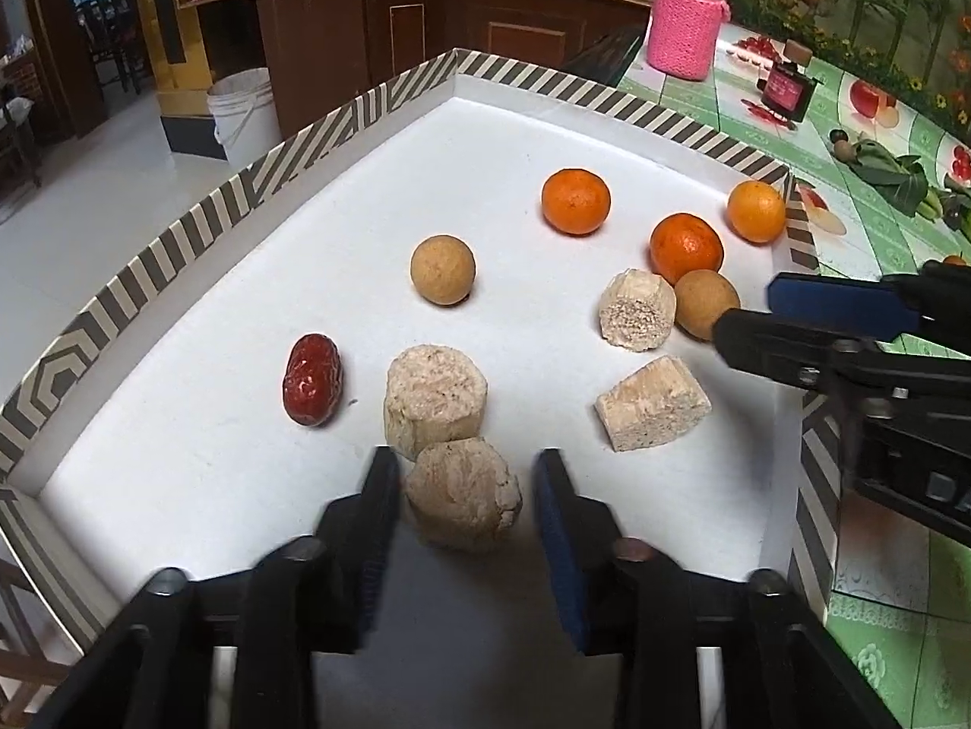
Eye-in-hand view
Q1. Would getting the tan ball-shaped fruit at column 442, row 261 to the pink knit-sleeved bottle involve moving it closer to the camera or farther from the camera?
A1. farther

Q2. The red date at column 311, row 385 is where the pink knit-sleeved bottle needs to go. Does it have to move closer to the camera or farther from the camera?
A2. closer

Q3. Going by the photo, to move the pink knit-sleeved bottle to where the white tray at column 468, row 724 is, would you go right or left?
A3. left

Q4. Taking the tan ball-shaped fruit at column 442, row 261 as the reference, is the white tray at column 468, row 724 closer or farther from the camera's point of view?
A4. closer

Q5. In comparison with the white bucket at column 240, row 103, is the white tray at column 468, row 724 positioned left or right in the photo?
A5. right

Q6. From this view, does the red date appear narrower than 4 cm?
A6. yes

